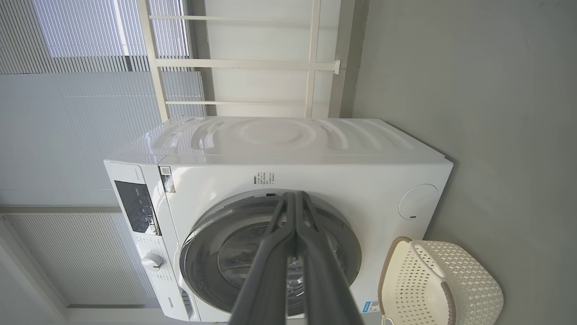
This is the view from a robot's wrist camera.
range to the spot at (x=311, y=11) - 41.9 inches
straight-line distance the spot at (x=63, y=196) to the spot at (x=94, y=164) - 15.3 inches
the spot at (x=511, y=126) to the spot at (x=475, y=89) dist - 4.5 inches
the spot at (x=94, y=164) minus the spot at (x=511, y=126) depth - 38.9 inches
